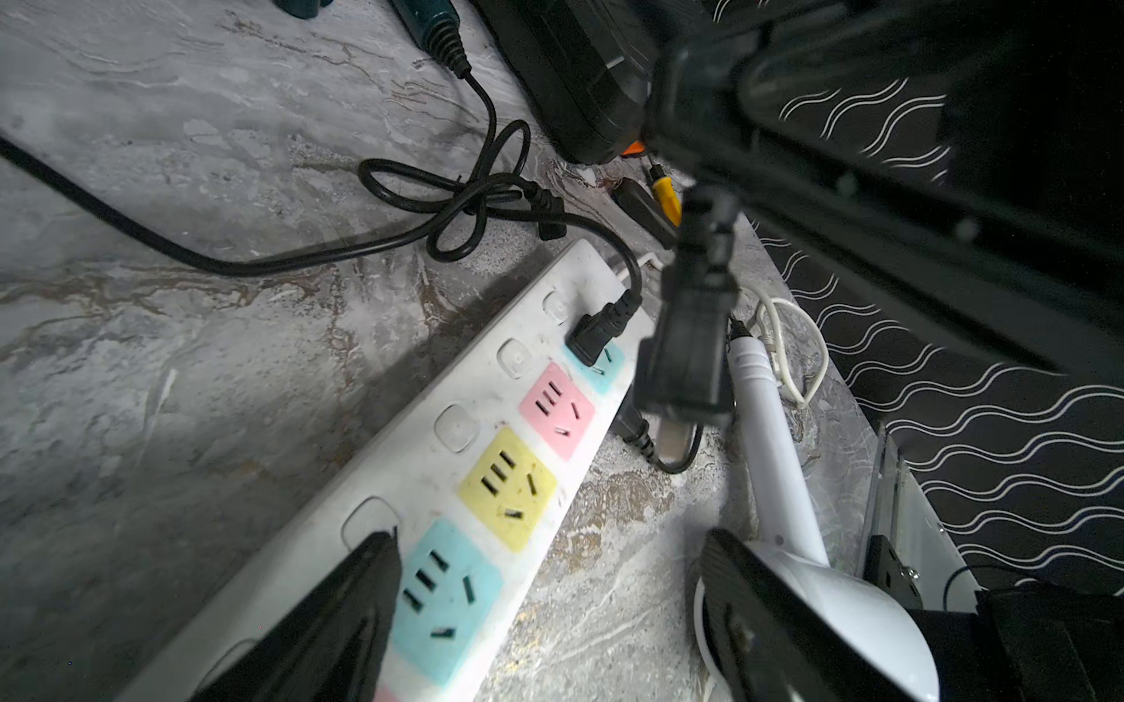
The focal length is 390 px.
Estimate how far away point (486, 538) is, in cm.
14.3
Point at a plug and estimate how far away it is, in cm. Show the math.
Position in the image: (603, 325)
Opposite edges: (574, 355), (631, 291)
Span in pixels = sqrt((631 - 574)^2 + (355 - 291)^2) = 86 px
Physical span: about 4.5 cm
Depth = focal length * physical span / span in pixels = 390 * 4.5 / 86 = 20.4 cm
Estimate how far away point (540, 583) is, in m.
0.180
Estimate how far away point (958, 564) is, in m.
0.494
